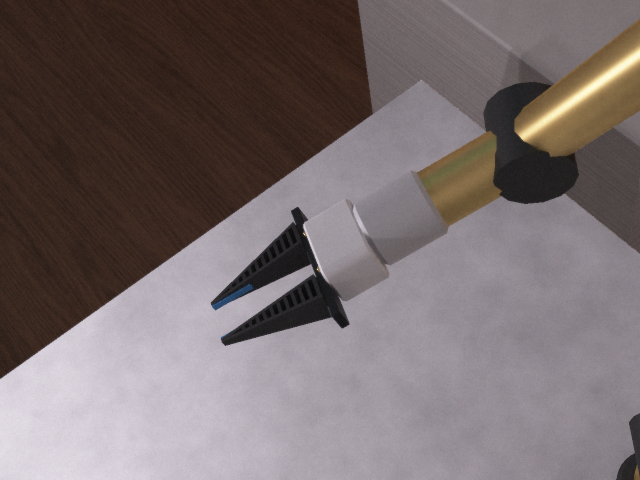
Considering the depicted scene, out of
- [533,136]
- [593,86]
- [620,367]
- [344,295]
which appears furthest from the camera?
[620,367]

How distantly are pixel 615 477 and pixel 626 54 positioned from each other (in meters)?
0.569

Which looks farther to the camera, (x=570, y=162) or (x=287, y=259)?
(x=287, y=259)

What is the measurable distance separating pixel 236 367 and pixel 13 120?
1596 mm

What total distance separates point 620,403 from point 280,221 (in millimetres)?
411

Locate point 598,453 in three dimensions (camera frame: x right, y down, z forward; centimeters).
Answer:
(26.0, 19.9, 105.4)

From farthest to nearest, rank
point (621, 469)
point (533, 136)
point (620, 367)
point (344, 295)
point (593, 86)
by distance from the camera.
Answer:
point (620, 367), point (621, 469), point (344, 295), point (533, 136), point (593, 86)

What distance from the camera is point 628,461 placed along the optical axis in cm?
101.0

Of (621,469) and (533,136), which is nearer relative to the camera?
(533,136)

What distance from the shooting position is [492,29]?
1.486m

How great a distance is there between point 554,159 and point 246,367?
21.64 inches

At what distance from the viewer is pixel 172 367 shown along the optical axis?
1.163 metres

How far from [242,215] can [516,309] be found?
0.322m

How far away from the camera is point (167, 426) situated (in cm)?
112.6

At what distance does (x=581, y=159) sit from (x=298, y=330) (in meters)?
0.521

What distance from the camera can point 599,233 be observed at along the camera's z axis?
1.188m

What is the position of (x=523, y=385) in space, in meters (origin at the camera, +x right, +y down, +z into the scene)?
(0.198, 0.142, 1.102)

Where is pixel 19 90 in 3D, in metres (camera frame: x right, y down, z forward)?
(-0.697, -0.347, 2.622)

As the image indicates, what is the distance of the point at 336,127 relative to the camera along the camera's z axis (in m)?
2.440

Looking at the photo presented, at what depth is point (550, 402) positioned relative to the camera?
1089 millimetres

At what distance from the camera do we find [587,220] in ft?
3.935

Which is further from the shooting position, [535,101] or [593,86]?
[535,101]

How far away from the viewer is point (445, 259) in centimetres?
119.4
